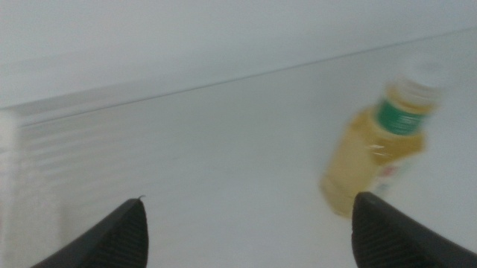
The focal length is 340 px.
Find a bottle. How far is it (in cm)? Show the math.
Pixel: (383, 138)
Endpoints: (359, 113), (411, 158)
Span in the image = √((411 - 359)² + (158 - 113)²) = 69 px
True span ≈ 6.1 cm
Depth = focal length · true span / span in the image = 340 · 6.1 / 69 = 30.1 cm
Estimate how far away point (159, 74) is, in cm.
47.7
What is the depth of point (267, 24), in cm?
46.1
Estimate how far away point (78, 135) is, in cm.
47.0
